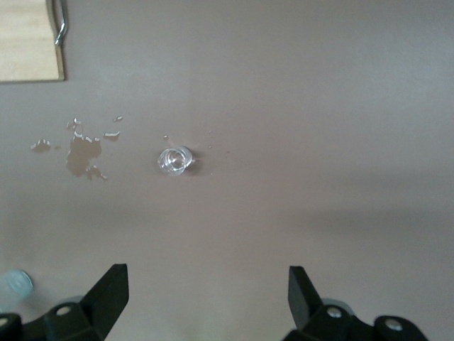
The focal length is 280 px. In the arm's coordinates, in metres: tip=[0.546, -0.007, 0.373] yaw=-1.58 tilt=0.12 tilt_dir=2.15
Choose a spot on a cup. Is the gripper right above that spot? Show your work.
Cup: pixel (175, 161)
Spot straight below the gripper: (241, 166)
Error right in the image ≈ -0.130 m
Error up in the image ≈ 0.010 m
Image right, in the arm's axes = (cos(yaw), sin(yaw)) = (cos(-1.58), sin(-1.58)) = (-0.009, -1.000)
Image up, in the arm's axes = (-sin(yaw), cos(yaw)) = (1.000, -0.009)
Move = error right · image right + error up · image up = -0.130 · (-0.009, -1.000) + 0.010 · (1.000, -0.009) = (0.011, 0.130) m
Target = tip + move = (0.546, -0.007) + (0.011, 0.130) = (0.557, 0.123) m
Length of the move = √(0.011² + 0.130²) = 0.130 m
Lined up (within 0.02 m)? 0.130 ≥ 0.02, so no
